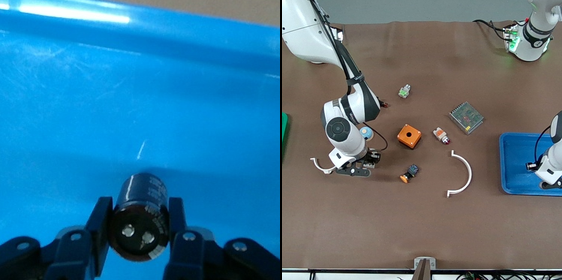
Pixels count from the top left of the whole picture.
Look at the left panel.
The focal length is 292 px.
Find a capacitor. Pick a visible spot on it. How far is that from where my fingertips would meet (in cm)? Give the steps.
Where the fingertips would meet: at (139, 225), depth ≈ 16.4 cm
Capacitor: at (140, 220), depth ≈ 14.2 cm
Forward = object depth - fingertip depth = 14.2 - 16.4 = -2.2 cm
Right of the fingertips ≈ 0.2 cm
Down from the fingertips ≈ -1.0 cm
Straight-line distance = √(forward² + right² + down²) = √((-2.2)² + 0.2² + (-1.0)²) = 2.4 cm
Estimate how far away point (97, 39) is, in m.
0.172
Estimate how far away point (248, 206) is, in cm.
19.8
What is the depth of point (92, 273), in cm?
11.7
